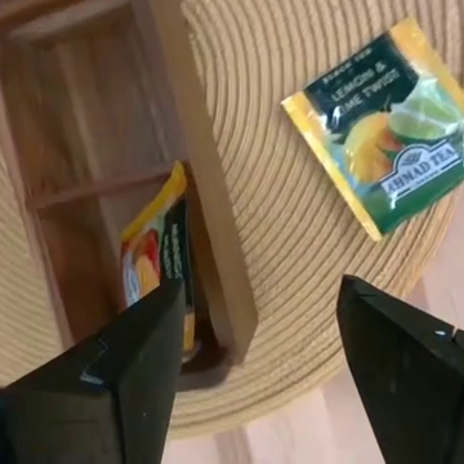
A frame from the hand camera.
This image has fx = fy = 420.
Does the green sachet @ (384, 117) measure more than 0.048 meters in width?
yes
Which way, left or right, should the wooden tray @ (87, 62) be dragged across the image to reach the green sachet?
right
